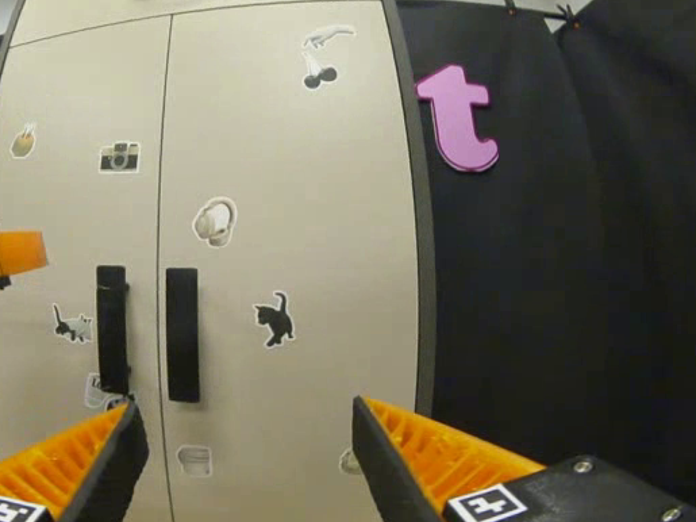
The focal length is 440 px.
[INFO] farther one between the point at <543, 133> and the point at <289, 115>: the point at <543, 133>
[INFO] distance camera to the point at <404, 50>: 435mm
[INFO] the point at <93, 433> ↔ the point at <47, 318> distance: 355mm
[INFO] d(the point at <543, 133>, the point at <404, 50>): 726mm
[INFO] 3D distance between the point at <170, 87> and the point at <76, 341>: 336mm
